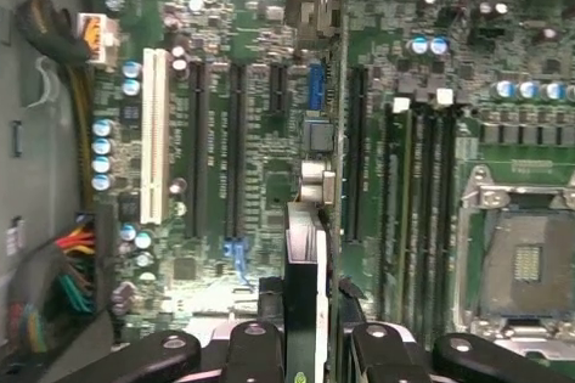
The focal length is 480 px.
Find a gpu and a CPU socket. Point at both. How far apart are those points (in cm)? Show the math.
Gpu: pixel (306, 300), depth ≈ 13.2 cm
CPU socket: pixel (528, 260), depth ≈ 25.3 cm
Difference in the image plane ≈ 12.5 cm
Depth difference = 25.3 - 13.2 = 12.1 cm
Distance = √(difference in the image plane² + depth difference²) = √(12.5² + 12.1²) = 17.4 cm
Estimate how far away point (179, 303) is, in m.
0.25
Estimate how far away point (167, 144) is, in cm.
24.2
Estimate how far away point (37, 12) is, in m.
0.18
